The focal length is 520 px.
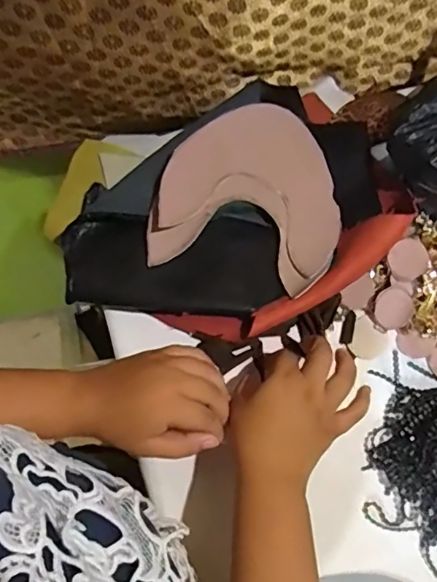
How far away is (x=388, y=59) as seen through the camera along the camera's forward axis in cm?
55.4

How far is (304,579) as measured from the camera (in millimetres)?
321

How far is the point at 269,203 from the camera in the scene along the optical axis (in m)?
0.481

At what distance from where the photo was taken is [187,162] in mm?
472

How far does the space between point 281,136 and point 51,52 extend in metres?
0.212

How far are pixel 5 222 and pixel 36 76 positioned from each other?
427 millimetres

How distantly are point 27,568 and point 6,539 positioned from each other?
0.013m

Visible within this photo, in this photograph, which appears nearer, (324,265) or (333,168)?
(324,265)

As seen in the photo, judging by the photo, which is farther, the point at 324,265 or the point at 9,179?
the point at 9,179

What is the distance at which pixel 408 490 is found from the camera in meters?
0.426

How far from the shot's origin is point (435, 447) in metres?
0.421

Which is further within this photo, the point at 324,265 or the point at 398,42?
the point at 398,42

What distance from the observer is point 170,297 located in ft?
1.512

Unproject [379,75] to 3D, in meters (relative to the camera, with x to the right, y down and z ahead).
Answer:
(0.173, -0.229, 0.582)

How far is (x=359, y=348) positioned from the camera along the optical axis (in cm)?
47.0

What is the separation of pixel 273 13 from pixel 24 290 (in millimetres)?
819

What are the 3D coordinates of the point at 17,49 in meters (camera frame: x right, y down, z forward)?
(-0.166, -0.198, 0.455)

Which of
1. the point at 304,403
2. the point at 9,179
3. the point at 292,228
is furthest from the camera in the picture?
the point at 9,179

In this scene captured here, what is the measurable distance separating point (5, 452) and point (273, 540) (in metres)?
0.191

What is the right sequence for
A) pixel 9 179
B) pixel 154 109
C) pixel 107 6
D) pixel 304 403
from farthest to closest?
pixel 9 179
pixel 154 109
pixel 107 6
pixel 304 403

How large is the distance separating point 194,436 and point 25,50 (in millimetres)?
347

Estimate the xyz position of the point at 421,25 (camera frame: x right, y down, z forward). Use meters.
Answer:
(0.189, -0.246, 0.510)

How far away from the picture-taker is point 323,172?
0.508m
